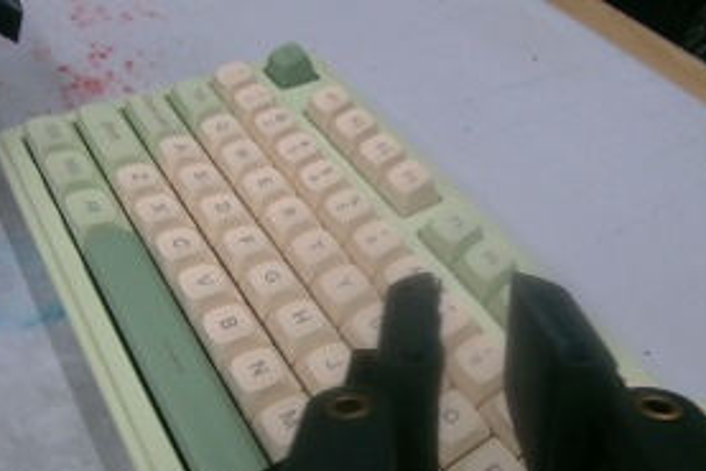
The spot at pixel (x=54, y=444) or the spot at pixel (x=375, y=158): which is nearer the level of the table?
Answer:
the spot at pixel (x=54, y=444)
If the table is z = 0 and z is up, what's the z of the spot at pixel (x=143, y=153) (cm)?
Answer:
2.8 centimeters
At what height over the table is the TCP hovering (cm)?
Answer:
8.2 centimeters
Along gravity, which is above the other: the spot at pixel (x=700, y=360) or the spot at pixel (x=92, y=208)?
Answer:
the spot at pixel (x=92, y=208)
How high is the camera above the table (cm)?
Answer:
17.1 centimeters
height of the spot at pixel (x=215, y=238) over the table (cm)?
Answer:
2.7 centimeters
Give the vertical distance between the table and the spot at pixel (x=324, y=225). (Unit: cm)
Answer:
2.8 centimeters
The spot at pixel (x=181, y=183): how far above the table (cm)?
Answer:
2.9 centimeters
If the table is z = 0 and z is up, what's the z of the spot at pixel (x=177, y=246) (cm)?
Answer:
3.0 centimeters
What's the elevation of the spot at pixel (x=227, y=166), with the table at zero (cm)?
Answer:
2.9 centimeters
